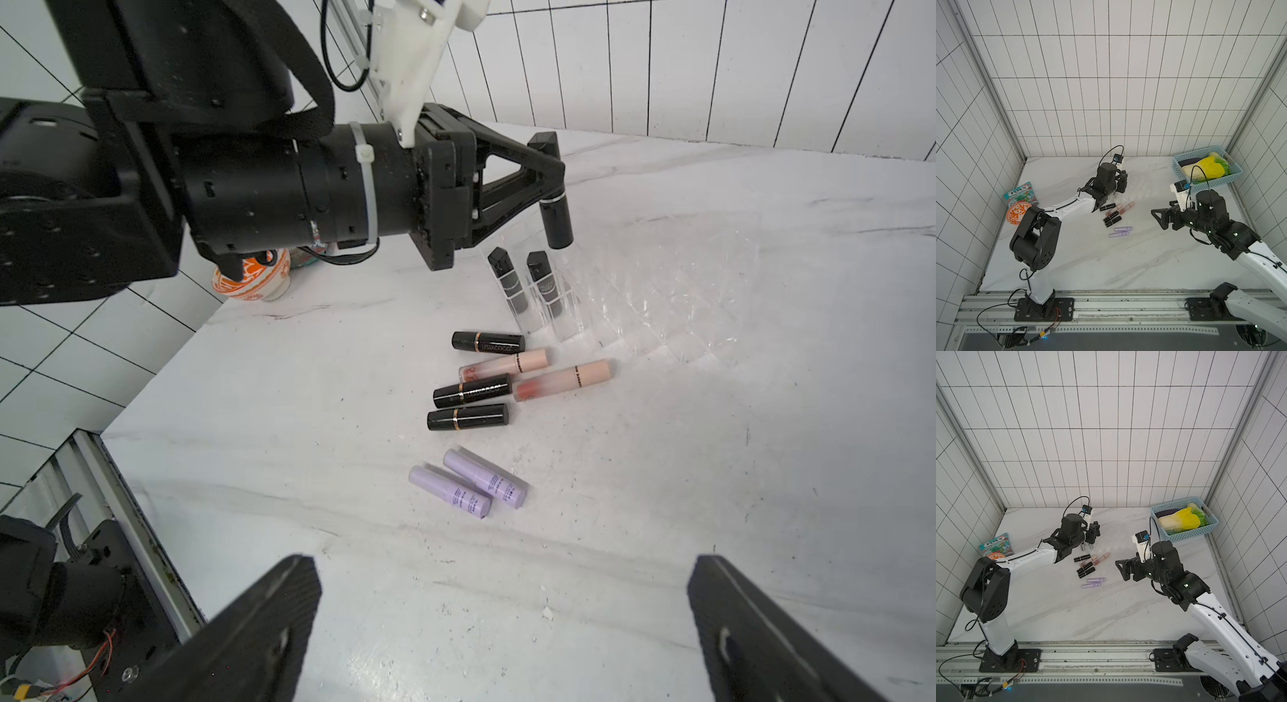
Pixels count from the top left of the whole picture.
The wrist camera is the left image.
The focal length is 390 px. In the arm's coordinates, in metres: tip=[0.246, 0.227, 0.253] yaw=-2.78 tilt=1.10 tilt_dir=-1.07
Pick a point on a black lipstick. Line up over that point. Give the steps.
Black lipstick: at (557, 222)
Where the gripper would land: (595, 628)
Gap right in the image ≈ 0.015 m, ignoring height (the point only appears left of the landing spot because of the viewpoint)
Gap up in the image ≈ 0.219 m
Image right, in the arm's axes = (cos(yaw), sin(yaw)) = (cos(-2.78), sin(-2.78)) = (-0.935, -0.354)
Image up, in the arm's axes = (-sin(yaw), cos(yaw)) = (0.354, -0.935)
Move = gap right × image right + gap up × image up = 0.015 × (-0.935, -0.354) + 0.219 × (0.354, -0.935) = (0.064, -0.210) m
Goal = tip + move = (0.246, 0.227) + (0.064, -0.210) = (0.310, 0.017) m
Distance to move = √(0.064² + (-0.210)²) = 0.220 m
Already lined up (within 0.02 m)? 0.220 ≥ 0.02, so no
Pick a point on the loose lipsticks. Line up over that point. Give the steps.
Loose lipsticks: at (472, 389)
Where the gripper would land: (595, 628)
Gap right in the image ≈ -0.094 m
Gap up in the image ≈ 0.183 m
Image right, in the arm's axes = (cos(yaw), sin(yaw)) = (cos(-2.78), sin(-2.78)) = (-0.935, -0.354)
Image up, in the arm's axes = (-sin(yaw), cos(yaw)) = (0.354, -0.935)
Move = gap right × image right + gap up × image up = -0.094 × (-0.935, -0.354) + 0.183 × (0.354, -0.935) = (0.153, -0.138) m
Goal = tip + move = (0.246, 0.227) + (0.153, -0.138) = (0.399, 0.089) m
Distance to move = √(0.153² + (-0.138)²) = 0.206 m
Already lined up (within 0.02 m)? 0.206 ≥ 0.02, so no
